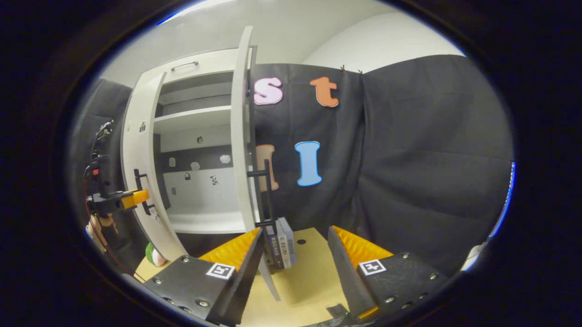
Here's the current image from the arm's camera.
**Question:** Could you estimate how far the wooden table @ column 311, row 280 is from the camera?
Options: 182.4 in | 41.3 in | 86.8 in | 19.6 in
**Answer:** 19.6 in

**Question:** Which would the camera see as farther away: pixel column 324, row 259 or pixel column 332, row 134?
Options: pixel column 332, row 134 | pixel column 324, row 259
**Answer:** pixel column 332, row 134

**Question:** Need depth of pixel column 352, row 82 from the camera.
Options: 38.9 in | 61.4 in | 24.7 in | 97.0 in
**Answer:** 38.9 in

